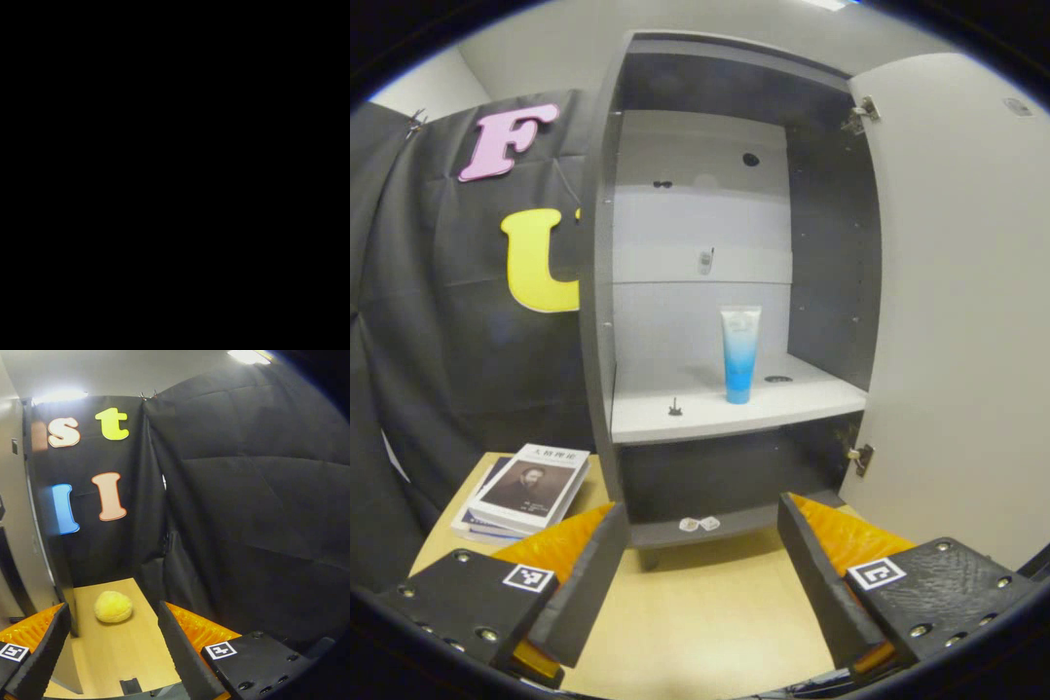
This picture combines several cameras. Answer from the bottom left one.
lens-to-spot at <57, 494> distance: 72.5 cm
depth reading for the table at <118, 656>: 45.5 cm
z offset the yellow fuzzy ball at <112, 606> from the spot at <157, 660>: 16.1 cm
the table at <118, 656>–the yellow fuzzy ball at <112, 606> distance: 23.9 cm
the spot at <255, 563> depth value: 62.2 cm
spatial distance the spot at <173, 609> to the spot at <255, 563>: 58.9 cm
